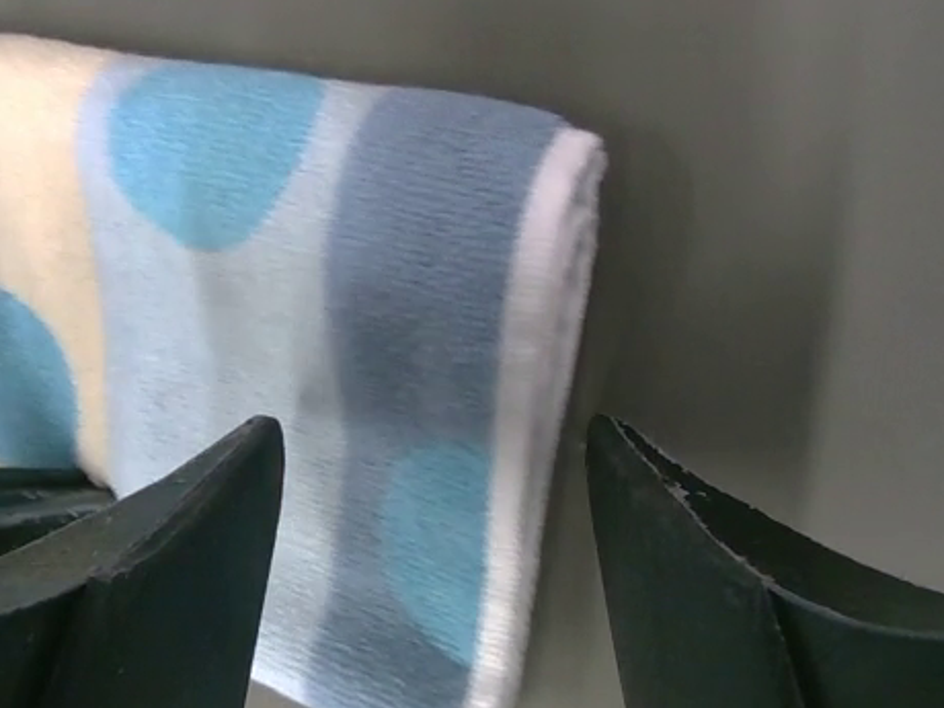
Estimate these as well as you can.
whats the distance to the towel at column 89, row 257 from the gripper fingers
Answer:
about 8 cm
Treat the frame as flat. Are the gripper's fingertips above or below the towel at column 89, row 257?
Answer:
below
